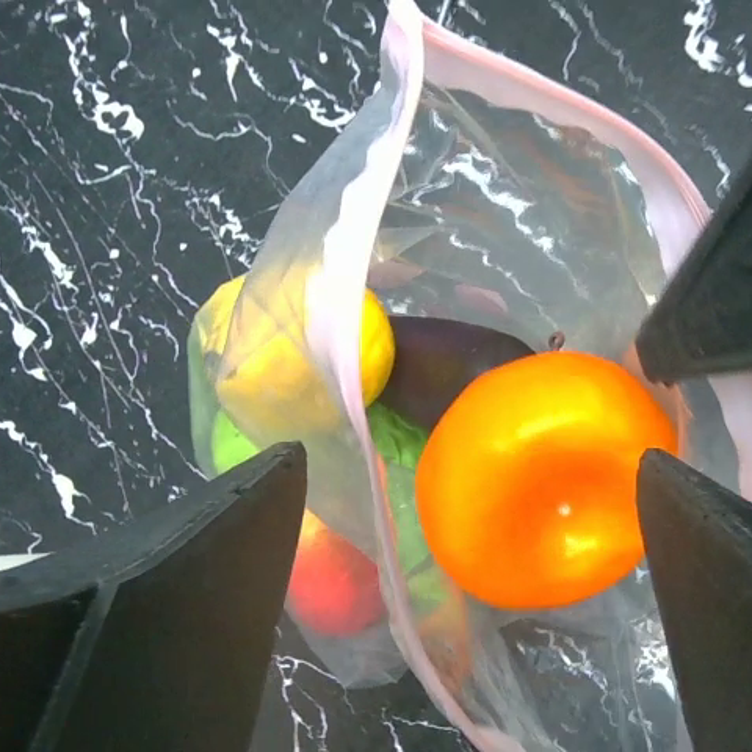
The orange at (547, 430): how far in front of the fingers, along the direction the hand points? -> 2.4 centimeters
